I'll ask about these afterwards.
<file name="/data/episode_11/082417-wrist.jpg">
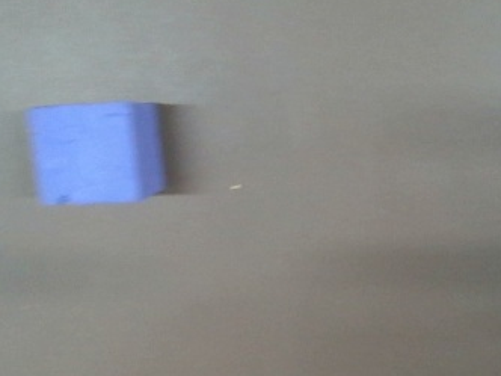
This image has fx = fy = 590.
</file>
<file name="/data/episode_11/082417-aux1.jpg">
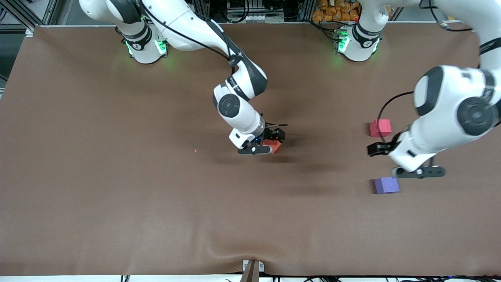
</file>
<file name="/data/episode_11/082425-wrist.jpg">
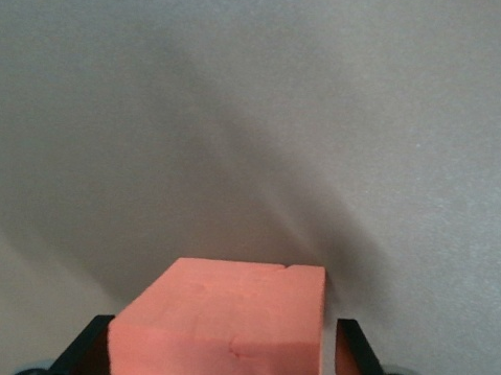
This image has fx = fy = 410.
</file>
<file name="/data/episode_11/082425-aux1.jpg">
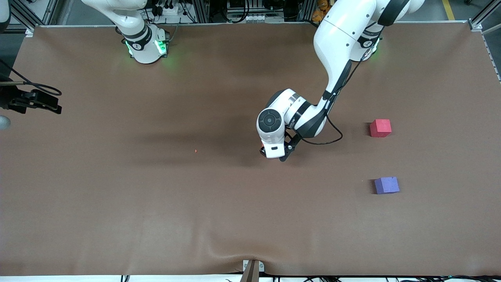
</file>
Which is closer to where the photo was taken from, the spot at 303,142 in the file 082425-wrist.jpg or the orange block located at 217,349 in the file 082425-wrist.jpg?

The orange block located at 217,349 in the file 082425-wrist.jpg.

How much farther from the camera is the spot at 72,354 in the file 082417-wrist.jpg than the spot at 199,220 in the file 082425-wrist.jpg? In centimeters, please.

27.7 cm.

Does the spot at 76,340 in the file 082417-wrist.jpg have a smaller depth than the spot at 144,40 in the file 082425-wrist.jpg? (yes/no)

No.

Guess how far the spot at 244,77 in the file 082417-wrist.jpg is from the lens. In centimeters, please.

39.7 cm.

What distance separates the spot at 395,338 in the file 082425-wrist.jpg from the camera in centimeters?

15.6 cm.

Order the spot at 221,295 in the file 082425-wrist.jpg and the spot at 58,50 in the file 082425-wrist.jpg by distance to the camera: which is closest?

The spot at 221,295 in the file 082425-wrist.jpg.

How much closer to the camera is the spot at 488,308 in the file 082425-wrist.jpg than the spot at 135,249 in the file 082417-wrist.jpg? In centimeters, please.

27.6 cm.

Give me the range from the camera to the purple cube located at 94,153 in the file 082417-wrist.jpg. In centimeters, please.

35.9 cm.

